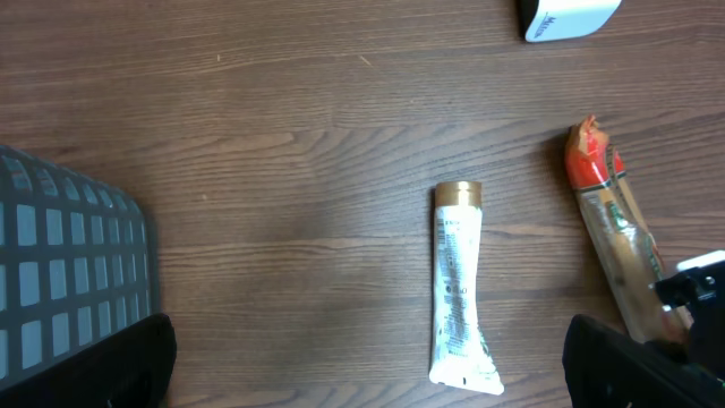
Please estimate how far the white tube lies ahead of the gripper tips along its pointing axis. About 18.7 cm
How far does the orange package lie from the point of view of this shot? About 35.8 cm
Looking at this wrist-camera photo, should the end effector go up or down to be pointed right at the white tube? Down
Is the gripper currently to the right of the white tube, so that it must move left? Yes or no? No
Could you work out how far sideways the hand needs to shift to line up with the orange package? 25.1 cm right
